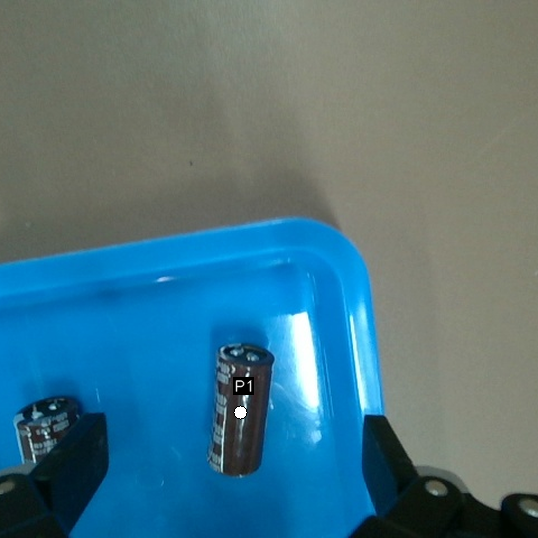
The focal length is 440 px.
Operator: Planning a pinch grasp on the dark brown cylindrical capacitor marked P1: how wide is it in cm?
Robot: 2.6 centimetres.
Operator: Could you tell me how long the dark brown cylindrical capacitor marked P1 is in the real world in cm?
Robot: 6.8 centimetres.
